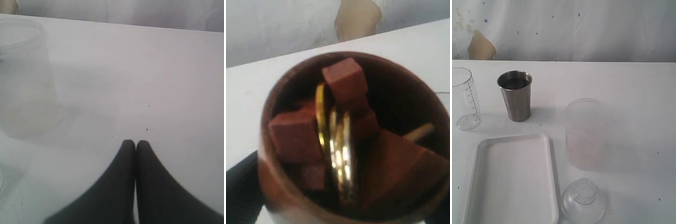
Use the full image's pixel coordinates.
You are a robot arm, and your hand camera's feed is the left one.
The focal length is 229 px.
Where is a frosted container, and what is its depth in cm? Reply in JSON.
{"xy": [18, 79], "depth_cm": 26.2}
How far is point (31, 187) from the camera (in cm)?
26.6
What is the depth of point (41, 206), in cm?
24.8
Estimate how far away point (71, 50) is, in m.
0.57
